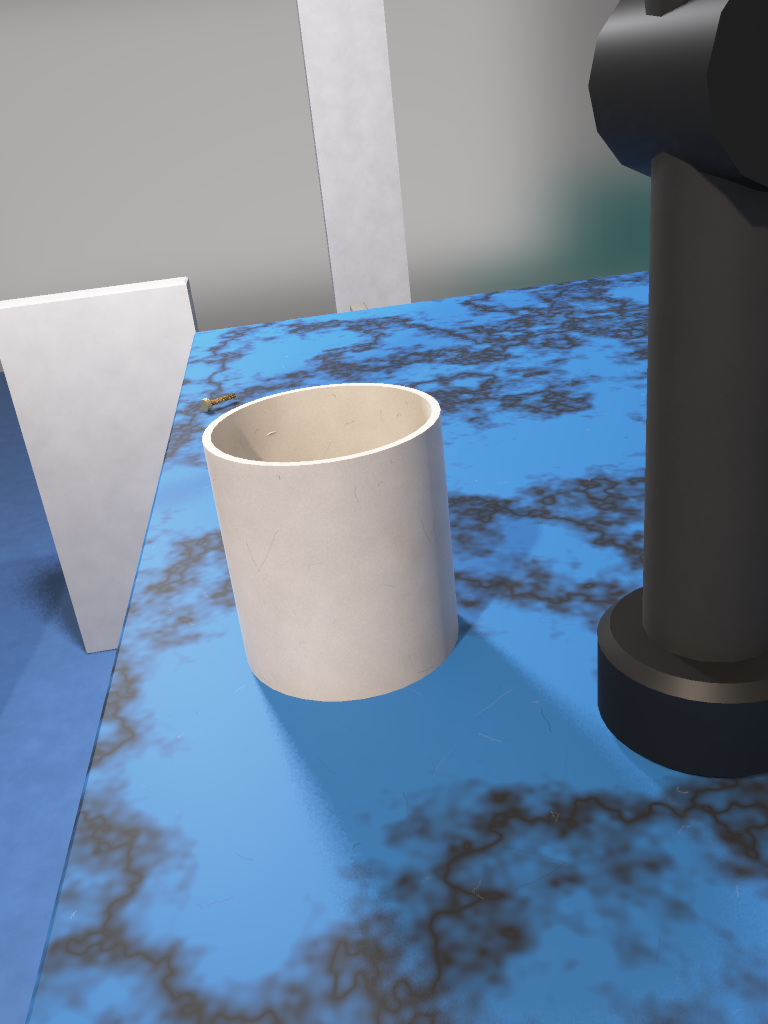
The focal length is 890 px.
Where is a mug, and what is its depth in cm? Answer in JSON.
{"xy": [337, 537], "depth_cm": 29.7}
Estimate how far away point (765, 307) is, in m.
0.220
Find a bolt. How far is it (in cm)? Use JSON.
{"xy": [209, 404], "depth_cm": 65.7}
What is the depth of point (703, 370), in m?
0.230
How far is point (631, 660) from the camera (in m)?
0.271
